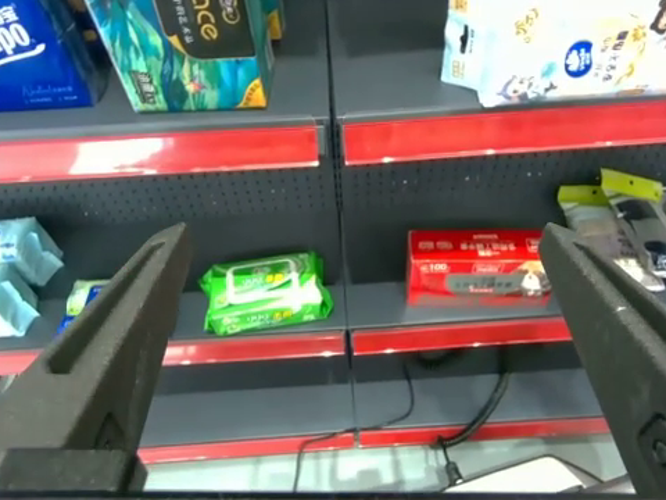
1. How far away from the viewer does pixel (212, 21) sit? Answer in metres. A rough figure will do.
0.36
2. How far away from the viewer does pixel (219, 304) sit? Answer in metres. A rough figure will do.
0.63
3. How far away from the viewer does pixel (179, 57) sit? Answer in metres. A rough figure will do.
0.38
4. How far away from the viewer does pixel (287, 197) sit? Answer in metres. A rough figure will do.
0.81
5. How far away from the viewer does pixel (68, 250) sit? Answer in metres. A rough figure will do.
0.79
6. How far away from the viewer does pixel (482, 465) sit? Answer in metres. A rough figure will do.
0.93
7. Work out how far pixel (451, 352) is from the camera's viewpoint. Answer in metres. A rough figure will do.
0.96
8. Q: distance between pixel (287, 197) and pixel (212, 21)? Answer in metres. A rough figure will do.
0.46
